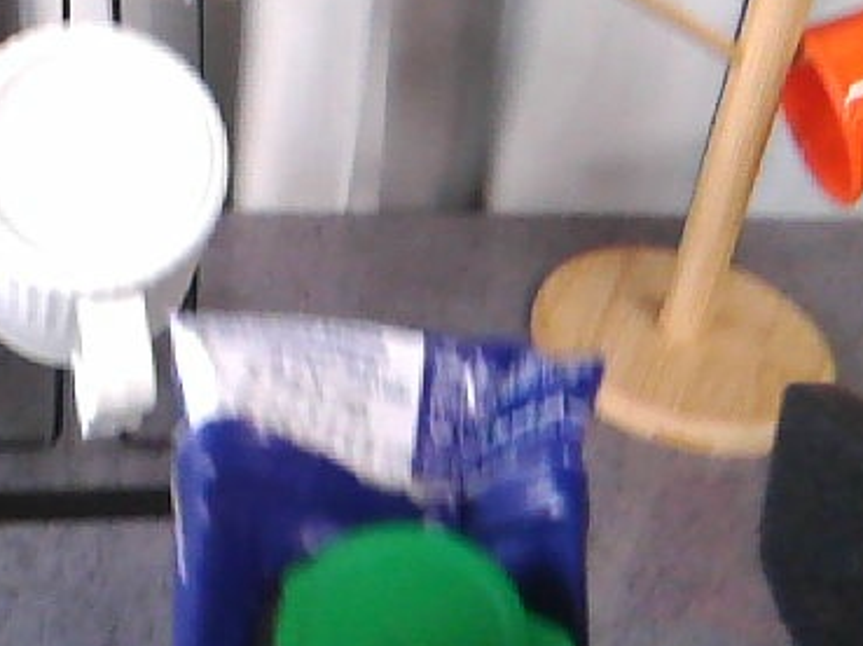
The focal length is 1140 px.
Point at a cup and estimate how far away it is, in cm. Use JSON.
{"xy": [85, 153], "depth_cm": 31.2}
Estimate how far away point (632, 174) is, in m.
0.596
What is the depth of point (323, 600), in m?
0.133
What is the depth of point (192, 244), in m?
0.309
